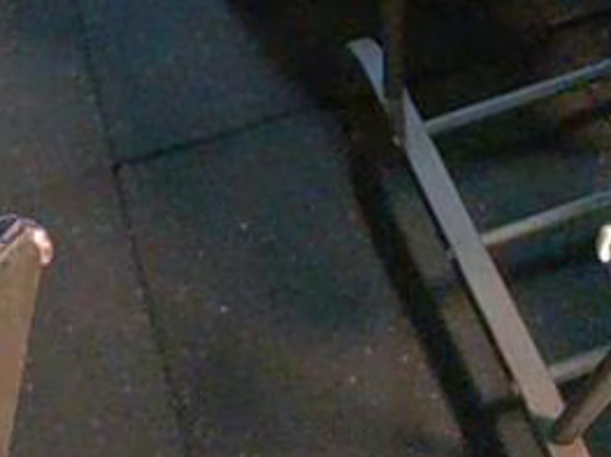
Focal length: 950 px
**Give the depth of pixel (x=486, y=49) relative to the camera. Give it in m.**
0.892

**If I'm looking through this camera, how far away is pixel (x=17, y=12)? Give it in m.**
0.975

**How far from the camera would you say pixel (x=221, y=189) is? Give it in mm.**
853

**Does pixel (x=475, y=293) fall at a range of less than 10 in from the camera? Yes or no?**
no

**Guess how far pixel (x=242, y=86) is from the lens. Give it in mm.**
902

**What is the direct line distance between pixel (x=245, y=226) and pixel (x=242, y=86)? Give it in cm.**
15.1

